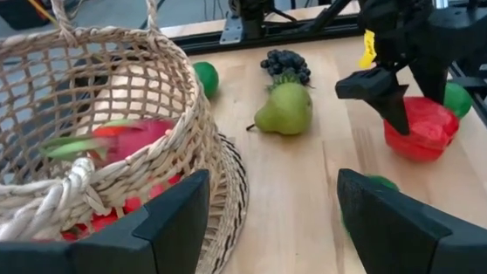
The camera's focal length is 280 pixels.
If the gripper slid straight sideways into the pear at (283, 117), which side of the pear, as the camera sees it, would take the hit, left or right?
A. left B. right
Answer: A.
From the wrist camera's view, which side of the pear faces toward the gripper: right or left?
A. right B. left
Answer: B.
